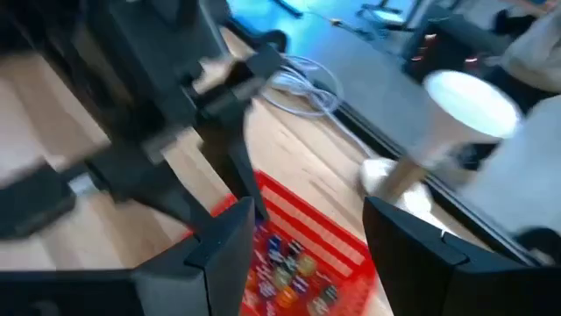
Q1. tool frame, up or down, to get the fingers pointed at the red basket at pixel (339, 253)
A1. Down

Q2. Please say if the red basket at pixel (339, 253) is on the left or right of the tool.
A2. Right

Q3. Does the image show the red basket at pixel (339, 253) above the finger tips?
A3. No

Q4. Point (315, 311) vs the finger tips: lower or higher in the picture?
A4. Lower

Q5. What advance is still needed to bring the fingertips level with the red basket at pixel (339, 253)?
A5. About 13.6cm

